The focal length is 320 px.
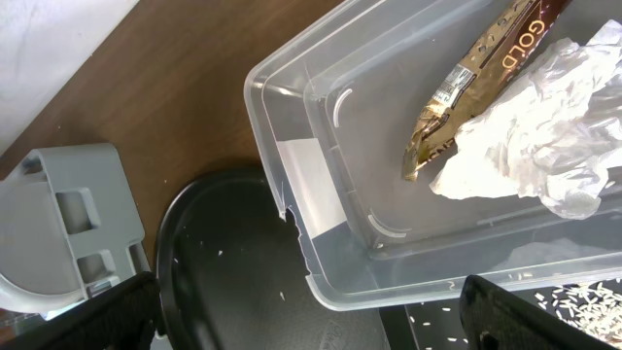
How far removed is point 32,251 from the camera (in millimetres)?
408

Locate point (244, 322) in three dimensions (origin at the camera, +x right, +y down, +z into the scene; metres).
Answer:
(-0.085, 0.198, 0.418)

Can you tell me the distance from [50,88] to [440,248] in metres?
0.719

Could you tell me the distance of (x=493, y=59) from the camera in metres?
0.222

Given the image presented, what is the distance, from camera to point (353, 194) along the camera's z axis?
31.4 cm

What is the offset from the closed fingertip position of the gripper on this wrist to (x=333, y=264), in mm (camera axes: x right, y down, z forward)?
(20, 37, 154)

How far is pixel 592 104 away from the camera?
0.192 meters

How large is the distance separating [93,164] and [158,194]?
0.112m

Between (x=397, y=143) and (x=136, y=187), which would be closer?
(x=397, y=143)

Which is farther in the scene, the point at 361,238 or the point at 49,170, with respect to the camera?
the point at 49,170

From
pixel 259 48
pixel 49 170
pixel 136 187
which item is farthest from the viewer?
pixel 136 187

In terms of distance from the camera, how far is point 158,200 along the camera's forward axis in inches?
19.01

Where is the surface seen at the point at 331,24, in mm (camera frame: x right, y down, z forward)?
(16, -101, 212)

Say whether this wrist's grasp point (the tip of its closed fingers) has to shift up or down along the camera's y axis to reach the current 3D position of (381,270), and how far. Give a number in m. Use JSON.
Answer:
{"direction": "down", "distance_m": 0.051}

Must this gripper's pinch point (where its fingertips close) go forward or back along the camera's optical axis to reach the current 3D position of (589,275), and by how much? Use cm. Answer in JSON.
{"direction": "forward", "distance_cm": 6.3}

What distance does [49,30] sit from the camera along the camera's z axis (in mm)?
452

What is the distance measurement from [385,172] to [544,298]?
0.522 feet

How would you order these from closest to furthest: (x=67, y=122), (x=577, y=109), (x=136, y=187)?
(x=577, y=109), (x=136, y=187), (x=67, y=122)

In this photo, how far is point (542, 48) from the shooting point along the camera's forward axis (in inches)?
9.05

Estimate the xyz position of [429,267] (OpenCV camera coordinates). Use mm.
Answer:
(98, 77, 256)

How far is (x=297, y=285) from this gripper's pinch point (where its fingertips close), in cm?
28.7

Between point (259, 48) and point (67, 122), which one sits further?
point (67, 122)

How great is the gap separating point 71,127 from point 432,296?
26.90 inches

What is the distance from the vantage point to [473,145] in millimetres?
231

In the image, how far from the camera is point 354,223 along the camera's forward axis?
0.999 feet

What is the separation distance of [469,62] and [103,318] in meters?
0.263

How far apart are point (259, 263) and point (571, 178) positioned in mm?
319
